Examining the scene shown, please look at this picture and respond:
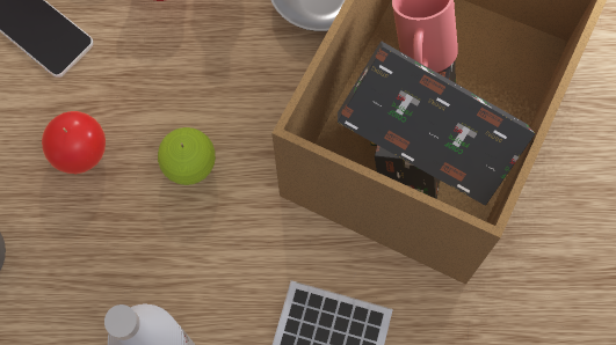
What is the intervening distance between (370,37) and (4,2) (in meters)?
0.533

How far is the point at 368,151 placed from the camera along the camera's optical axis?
1169mm

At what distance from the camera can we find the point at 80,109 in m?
1.197

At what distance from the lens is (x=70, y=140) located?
1.100m

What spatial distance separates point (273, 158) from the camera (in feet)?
3.840

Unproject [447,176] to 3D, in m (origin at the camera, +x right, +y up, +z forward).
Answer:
(0.149, -0.004, 0.954)

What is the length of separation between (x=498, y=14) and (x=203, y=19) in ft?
1.351

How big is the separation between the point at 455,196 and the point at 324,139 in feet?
0.608

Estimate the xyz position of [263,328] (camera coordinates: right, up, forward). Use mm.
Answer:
(-55, -194, 1095)

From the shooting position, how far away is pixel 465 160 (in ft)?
3.111

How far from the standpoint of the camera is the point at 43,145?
43.94 inches

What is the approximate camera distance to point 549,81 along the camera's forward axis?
1200 mm

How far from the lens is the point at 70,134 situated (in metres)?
1.102

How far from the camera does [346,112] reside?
936 mm

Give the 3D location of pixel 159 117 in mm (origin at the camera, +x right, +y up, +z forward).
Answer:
(-203, 76, 1192)
